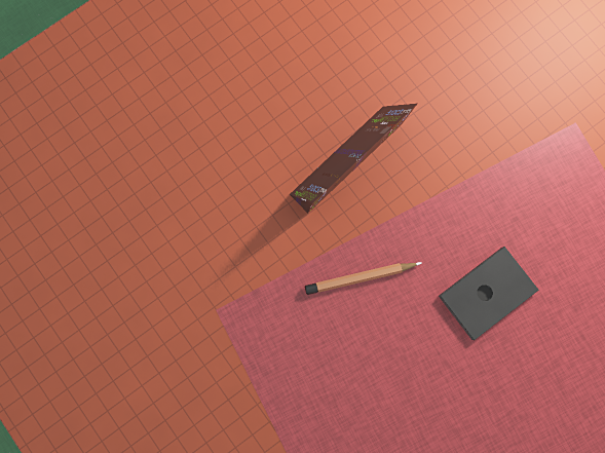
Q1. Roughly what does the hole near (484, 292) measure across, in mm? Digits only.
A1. 16

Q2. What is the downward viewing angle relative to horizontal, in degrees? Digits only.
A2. 84

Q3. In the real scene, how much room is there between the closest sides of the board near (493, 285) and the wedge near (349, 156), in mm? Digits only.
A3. 153

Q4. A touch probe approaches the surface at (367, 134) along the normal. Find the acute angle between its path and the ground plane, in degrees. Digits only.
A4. 21

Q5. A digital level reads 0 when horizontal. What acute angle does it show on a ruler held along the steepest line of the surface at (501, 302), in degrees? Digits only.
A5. 0

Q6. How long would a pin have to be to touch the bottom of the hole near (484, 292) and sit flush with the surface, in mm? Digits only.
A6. 6

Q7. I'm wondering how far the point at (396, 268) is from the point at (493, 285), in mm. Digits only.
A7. 99

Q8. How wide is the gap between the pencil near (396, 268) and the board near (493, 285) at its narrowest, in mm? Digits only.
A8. 37

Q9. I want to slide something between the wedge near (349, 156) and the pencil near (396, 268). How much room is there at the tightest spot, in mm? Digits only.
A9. 72

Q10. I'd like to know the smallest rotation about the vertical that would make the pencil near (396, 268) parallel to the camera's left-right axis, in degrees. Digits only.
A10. 13

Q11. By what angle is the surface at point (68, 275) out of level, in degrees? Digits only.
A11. 0

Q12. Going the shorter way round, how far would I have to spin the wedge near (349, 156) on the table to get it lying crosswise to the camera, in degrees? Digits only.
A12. 44

